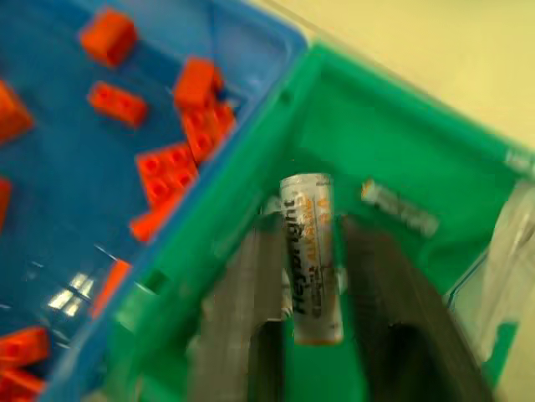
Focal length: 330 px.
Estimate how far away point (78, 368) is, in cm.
11.2
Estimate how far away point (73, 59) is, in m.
0.23
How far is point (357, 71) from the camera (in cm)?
15.2
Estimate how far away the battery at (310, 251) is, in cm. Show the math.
True size: about 4.9 cm
Edges: (304, 174), (318, 344)
Apparent size = sqrt((318 - 304)^2 + (344 - 174)^2) = 171 px
Depth = focal length * true size / apparent size = 330 * 4.9 / 171 = 9.5 cm
